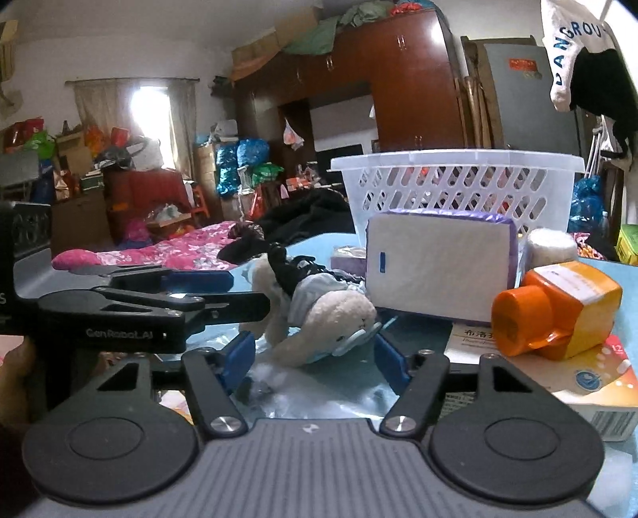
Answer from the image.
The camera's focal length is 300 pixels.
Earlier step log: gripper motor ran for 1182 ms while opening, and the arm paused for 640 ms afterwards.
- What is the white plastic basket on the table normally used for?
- Holding laundry or household items
- i need the depth for the orange bottle seen at <558, 314>
[millimetres]
- 105 millimeters.
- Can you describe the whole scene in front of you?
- Your black gripper with blue fingertips is reaching over a table with a light blue covering, where a cream plush toy, a white plastic basket, a soft white pack and an orange bottle sit. Behind it is a cluttered room with a bright curtained window, a pink patterned cover, a tall brown wardrobe and many bags and boxes.
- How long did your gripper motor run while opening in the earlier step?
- The gripper motor ran for 1182 ms while opening.
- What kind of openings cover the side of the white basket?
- Rows of slanted oval holes
